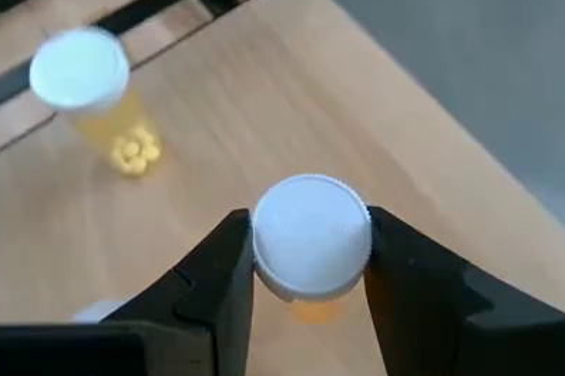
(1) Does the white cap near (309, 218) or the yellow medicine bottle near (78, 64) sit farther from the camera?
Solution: yellow medicine bottle
